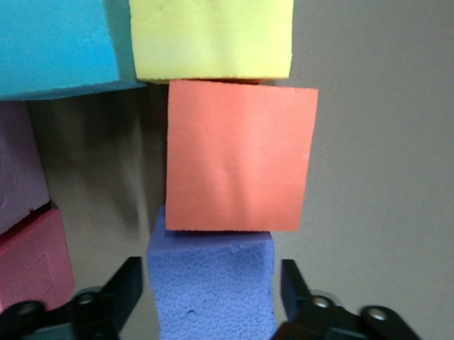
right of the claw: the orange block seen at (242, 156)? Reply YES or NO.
YES.
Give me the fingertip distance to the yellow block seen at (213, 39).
roughly 12.9 centimeters
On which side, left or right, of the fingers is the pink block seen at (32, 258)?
Hmm, left.
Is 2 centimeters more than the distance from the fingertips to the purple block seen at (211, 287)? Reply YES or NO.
NO.
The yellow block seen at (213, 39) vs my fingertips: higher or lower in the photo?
The yellow block seen at (213, 39) is higher in the photo.
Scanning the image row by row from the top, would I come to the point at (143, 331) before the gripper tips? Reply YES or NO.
NO.
